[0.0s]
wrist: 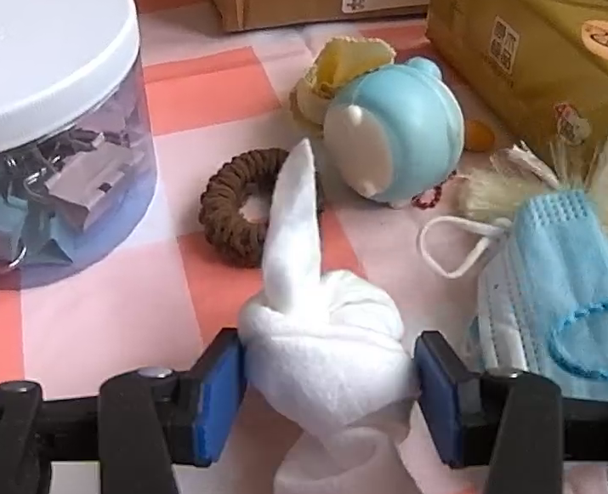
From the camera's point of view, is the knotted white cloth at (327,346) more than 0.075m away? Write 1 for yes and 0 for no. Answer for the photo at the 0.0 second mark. 1
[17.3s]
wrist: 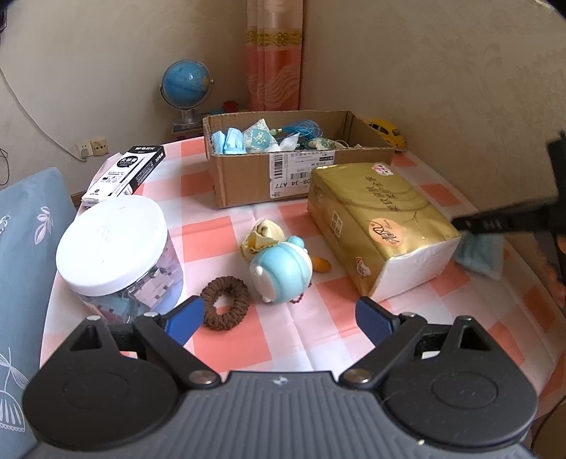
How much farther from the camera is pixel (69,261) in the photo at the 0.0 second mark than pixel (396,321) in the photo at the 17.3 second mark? 0.100m
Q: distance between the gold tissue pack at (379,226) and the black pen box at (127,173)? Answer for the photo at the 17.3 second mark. 0.334m
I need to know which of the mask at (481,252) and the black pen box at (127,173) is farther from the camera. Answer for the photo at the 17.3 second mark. The black pen box
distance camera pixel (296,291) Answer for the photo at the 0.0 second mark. 0.142m
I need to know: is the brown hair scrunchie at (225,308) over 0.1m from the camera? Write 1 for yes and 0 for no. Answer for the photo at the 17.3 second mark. 1
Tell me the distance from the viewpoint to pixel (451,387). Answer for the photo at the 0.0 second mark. 0.112m
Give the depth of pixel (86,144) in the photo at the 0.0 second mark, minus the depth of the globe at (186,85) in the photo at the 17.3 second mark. -0.670m
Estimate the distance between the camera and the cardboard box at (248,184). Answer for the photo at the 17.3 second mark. 0.279m
